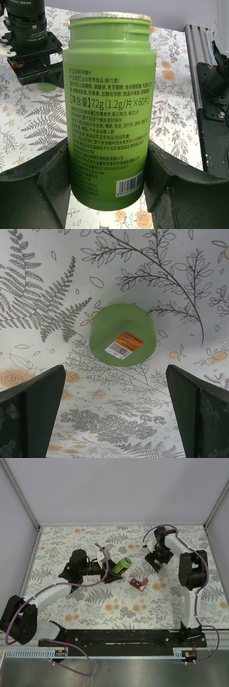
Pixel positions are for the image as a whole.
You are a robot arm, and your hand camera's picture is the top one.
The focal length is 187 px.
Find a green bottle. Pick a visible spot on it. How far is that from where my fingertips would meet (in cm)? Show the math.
Where the fingertips would meet: pixel (107, 140), depth ≈ 14.9 cm
Green bottle: pixel (109, 110), depth ≈ 8.6 cm
Forward = object depth - fingertip depth = 8.6 - 14.9 = -6.3 cm
Right of the fingertips ≈ 0.2 cm
Down from the fingertips ≈ -2.2 cm
Straight-line distance = √(forward² + right² + down²) = √((-6.3)² + 0.2² + (-2.2)²) = 6.7 cm
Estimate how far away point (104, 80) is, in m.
0.081
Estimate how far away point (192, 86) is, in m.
0.503
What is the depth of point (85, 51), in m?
0.080
